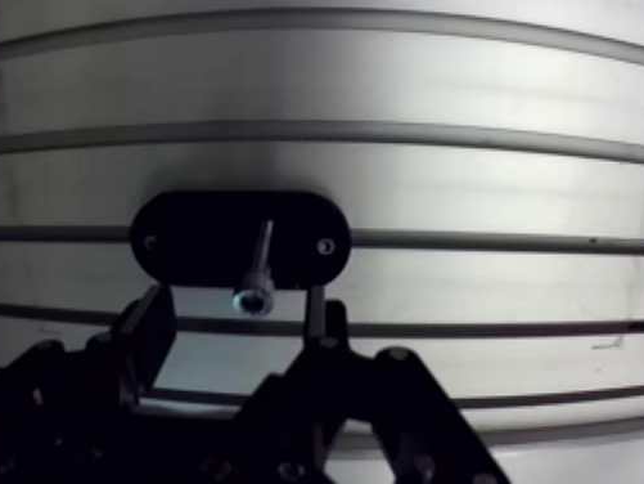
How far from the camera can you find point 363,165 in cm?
21.7

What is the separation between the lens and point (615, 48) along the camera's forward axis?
0.635 ft

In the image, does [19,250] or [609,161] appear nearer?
[609,161]

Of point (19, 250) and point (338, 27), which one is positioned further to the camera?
point (19, 250)

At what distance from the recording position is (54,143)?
0.22 meters

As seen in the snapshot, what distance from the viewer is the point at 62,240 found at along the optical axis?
0.786 feet

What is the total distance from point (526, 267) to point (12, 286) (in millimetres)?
286

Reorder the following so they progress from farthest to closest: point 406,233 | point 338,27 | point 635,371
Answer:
point 635,371, point 406,233, point 338,27

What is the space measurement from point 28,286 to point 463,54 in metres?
0.26

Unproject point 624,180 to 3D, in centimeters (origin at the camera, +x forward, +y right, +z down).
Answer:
(21.3, 15.2, -3.2)

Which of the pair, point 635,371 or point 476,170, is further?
point 635,371

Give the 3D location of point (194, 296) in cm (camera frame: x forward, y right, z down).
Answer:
(24.4, -6.5, 2.8)

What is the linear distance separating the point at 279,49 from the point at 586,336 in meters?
0.22

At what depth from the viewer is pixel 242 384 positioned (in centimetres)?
26.4

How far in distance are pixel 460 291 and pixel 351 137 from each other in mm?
93

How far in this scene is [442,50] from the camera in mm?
196

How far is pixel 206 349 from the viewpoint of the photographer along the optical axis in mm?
256

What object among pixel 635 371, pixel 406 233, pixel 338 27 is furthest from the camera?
pixel 635 371

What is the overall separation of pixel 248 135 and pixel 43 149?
0.11 m

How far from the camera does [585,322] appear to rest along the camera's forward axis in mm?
246

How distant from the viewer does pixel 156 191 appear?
0.22 metres

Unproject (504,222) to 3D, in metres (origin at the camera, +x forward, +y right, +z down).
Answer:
(0.224, 0.087, -0.010)

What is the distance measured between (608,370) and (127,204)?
0.939 feet
